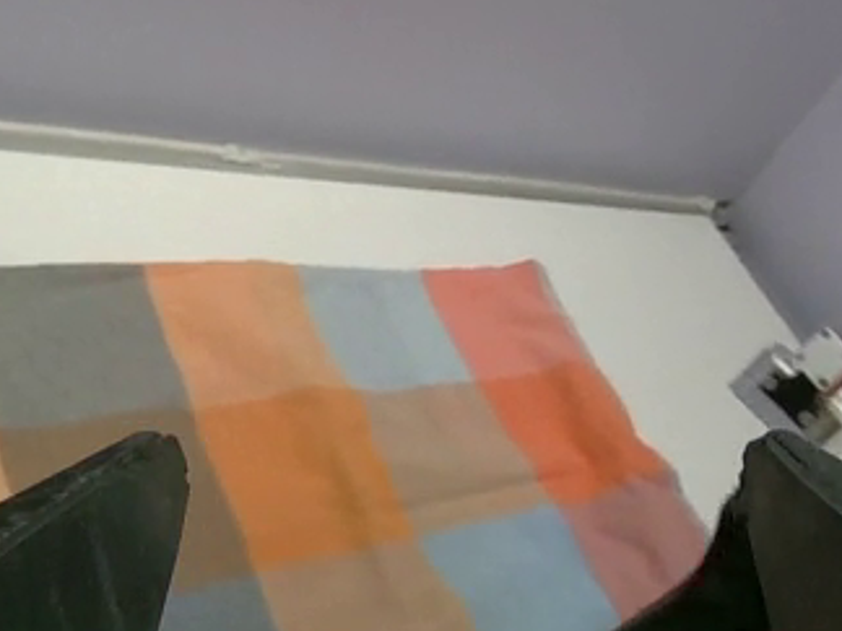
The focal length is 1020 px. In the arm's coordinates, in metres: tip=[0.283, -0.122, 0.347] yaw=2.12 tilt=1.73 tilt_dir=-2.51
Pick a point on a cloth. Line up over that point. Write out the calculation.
Cloth: pixel (430, 497)
Going straight down, the gripper lands: below the picture
Error right in the picture ≈ 0.125 m
Error up in the picture ≈ 0.281 m
Picture right, in the arm's axes = (cos(yaw), sin(yaw)) = (cos(2.12), sin(2.12)) = (-0.522, 0.853)
Picture up, in the arm's axes = (-sin(yaw), cos(yaw)) = (-0.853, -0.522)
Move = error right × picture right + error up × picture up = 0.125 × (-0.522, 0.853) + 0.281 × (-0.853, -0.522) = (-0.305, -0.040) m
Target = tip + move = (0.283, -0.122) + (-0.305, -0.040) = (-0.022, -0.162) m
Length of the move = √((-0.305)² + (-0.040)²) = 0.308 m
Lined up before the move (within 0.02 m)? 0.308 ≥ 0.02, so no
